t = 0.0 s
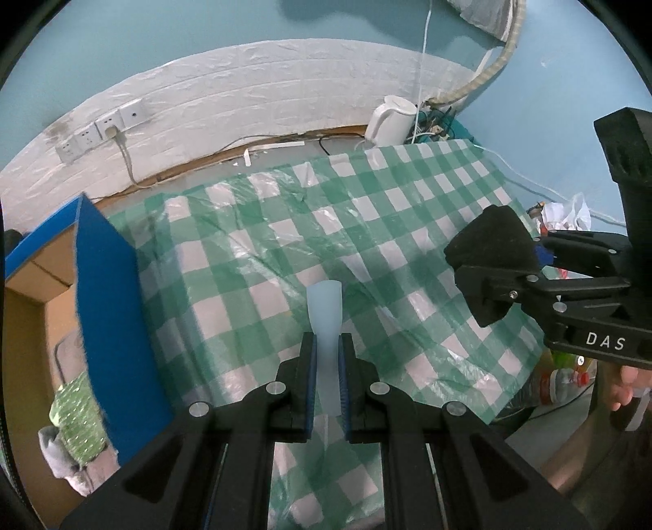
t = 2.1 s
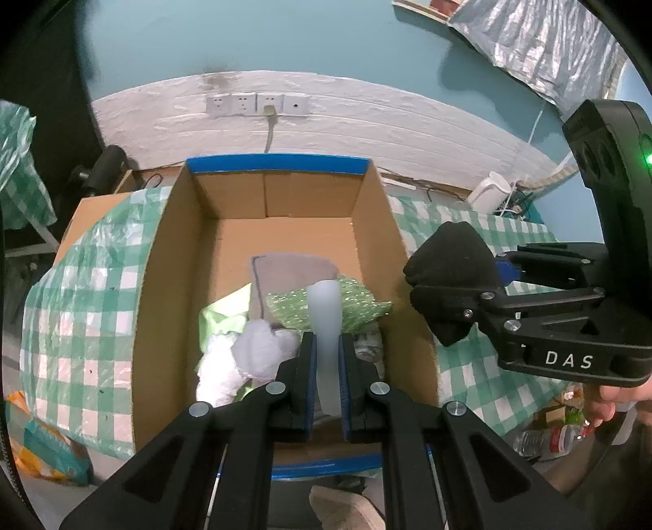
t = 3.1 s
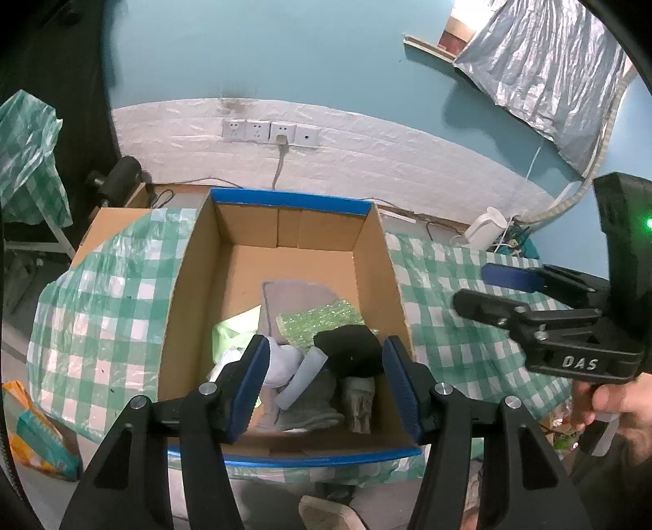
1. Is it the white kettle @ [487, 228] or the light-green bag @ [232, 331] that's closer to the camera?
The light-green bag is nearer.
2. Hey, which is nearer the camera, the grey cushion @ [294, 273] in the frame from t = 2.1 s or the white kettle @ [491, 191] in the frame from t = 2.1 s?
The nearer one is the grey cushion.
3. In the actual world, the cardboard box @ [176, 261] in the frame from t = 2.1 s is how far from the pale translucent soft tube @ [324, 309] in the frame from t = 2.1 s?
Roughly 19.3cm in a straight line.
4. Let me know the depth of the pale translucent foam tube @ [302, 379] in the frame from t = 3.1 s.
21.8cm.
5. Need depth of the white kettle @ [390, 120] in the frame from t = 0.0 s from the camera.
Around 68.9cm.
